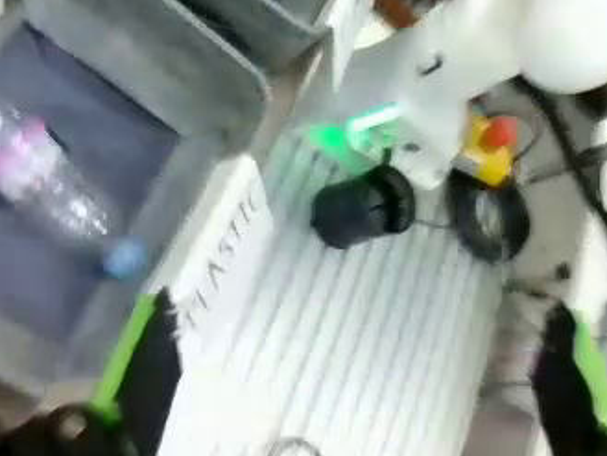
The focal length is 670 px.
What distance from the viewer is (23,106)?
0.476 m

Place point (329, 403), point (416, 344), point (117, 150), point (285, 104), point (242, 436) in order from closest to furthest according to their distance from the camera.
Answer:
point (117, 150) → point (285, 104) → point (242, 436) → point (329, 403) → point (416, 344)

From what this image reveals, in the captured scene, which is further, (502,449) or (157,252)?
(502,449)

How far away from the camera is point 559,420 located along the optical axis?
0.395ft

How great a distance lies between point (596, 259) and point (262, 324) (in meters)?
0.534

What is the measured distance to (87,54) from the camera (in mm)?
506

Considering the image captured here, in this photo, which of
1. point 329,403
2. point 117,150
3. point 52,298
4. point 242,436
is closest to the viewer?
point 52,298

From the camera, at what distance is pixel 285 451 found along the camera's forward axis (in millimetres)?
714

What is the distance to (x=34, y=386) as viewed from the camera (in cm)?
37.8

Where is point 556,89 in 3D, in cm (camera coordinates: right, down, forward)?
(23.3, -12.4, 57.6)

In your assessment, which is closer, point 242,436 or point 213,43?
point 213,43

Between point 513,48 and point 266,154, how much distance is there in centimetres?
31.6

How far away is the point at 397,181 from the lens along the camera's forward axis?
77.0 centimetres

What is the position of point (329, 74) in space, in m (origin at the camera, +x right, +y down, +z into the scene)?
(0.024, -0.141, 0.606)

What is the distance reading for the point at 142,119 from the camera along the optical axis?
1.757 ft

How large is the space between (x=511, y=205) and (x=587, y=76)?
0.433m

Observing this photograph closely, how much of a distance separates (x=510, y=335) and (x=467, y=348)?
0.282 ft

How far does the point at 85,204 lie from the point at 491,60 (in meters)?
0.449

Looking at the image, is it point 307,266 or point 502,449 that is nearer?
point 307,266

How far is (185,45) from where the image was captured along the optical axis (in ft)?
1.641

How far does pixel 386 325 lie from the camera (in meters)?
0.832

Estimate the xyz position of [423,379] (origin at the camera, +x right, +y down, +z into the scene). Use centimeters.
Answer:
(15.5, 19.9, 84.9)

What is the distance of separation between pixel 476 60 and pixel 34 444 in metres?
0.665
